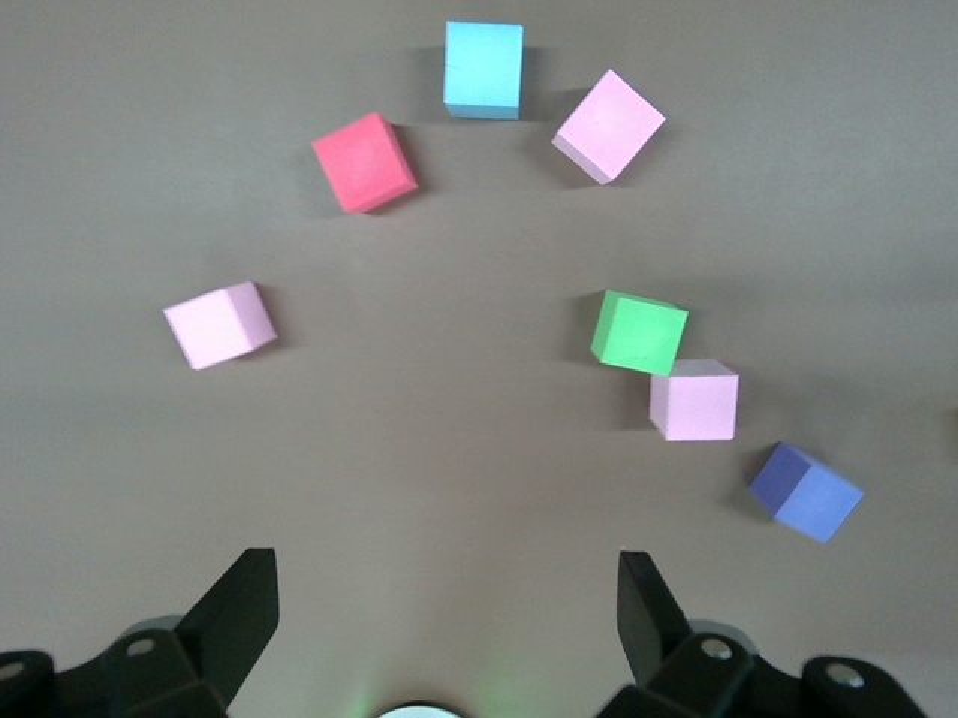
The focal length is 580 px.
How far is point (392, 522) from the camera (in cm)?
62.5
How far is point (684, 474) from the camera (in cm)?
60.0
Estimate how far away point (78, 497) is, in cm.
63.3
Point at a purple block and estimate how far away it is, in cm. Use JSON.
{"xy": [803, 492], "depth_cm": 53.0}
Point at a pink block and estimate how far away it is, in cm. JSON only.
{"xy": [609, 126], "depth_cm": 46.7}
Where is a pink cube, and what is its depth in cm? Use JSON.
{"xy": [217, 325], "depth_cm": 51.7}
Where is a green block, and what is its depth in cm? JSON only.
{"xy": [636, 337], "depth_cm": 50.6}
